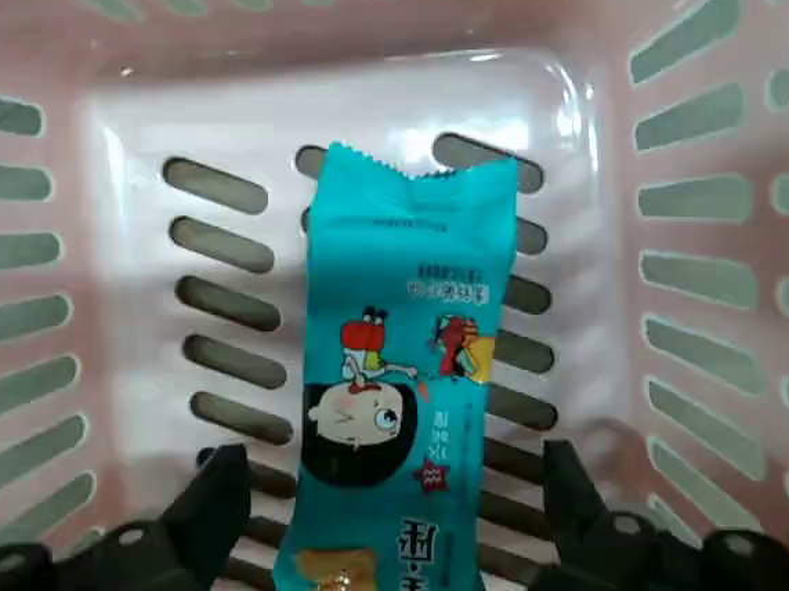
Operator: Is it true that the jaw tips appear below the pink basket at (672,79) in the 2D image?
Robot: Yes.
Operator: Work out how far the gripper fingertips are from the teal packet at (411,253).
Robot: The teal packet at (411,253) is 6.3 centimetres away.
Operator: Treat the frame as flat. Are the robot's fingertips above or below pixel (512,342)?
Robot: In the frame, the robot's fingertips are below pixel (512,342).
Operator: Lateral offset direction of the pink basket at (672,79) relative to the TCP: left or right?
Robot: I'm going with right.
